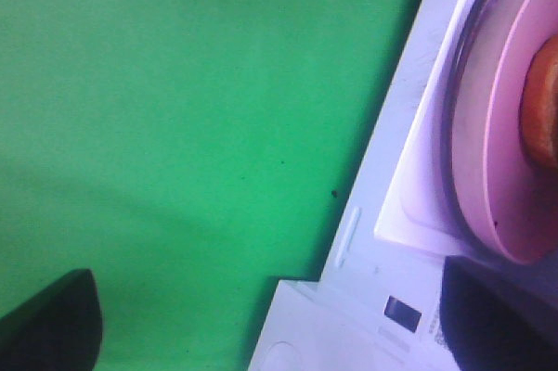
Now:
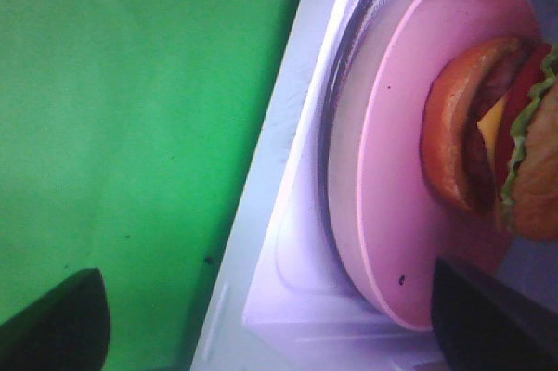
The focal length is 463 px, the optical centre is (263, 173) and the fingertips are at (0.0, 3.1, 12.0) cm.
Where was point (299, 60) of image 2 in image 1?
[431, 25]
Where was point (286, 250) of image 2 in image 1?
[409, 186]
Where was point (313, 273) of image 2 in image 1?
[427, 211]
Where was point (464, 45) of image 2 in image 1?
out of view
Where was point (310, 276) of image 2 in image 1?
[425, 214]
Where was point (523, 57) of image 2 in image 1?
out of view
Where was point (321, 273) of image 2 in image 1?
[433, 212]
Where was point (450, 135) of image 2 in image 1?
[551, 97]
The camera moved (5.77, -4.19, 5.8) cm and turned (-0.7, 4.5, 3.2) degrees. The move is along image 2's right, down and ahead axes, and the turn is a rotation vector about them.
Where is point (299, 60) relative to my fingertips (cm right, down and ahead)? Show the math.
Match in image 1: (431, 25)
Lens distortion: small
Corrected for the turn = (431, 25) rotated by (0.7, -4.5, -3.2) degrees = (383, 14)
Shift in x = 383 − 299 = 84 px
Pixels from centre = 383 − 263 = 120 px
Depth = (focal length × move right − pixels from centre × move ahead) / shift = (463 × 5.77 − 120 × 5.8) / 84 = (2671.51 − 696) / 84 = 1975.51 / 84 = 23.5 cm
Right of the camera = (x − centre x) × depth / focal length = (299 − 263) × 23.5 / 463 = 1.8 cm
Down from the camera = (y − centre y) × depth / focal length = (60 − 173) × 23.5 / 463 = -5.7 cm
Offset = (right, down, depth) − fingertips = (1.8, -5.7, 23.5) − (0.0, 3.1, 12.0) = (1.8, -8.8, 11.5) cm
Between the fingers? no
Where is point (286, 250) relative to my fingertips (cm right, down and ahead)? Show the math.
Match in image 1: (409, 186)
Lens distortion: small
Corrected for the turn = (409, 186) rotated by (0.7, -4.5, -3.2) degrees = (370, 173)
Shift in x = 370 − 286 = 84 px
Pixels from centre = 370 − 263 = 107 px
Depth = (focal length × move right − pixels from centre × move ahead) / shift = (463 × 5.77 − 107 × 5.8) / 84 = (2671.51 − 620.6) / 84 = 2050.91 / 84 = 24.4 cm
Right of the camera = (x − centre x) × depth / focal length = (286 − 263) × 24.4 / 463 = 1.2 cm
Down from the camera = (y − centre y) × depth / focal length = (250 − 173) × 24.4 / 463 = 4.1 cm
Offset = (right, down, depth) − fingertips = (1.2, 4.1, 24.4) − (0.0, 3.1, 12.0) = (1.2, 1.0, 12.4) cm
Between the fingers? no
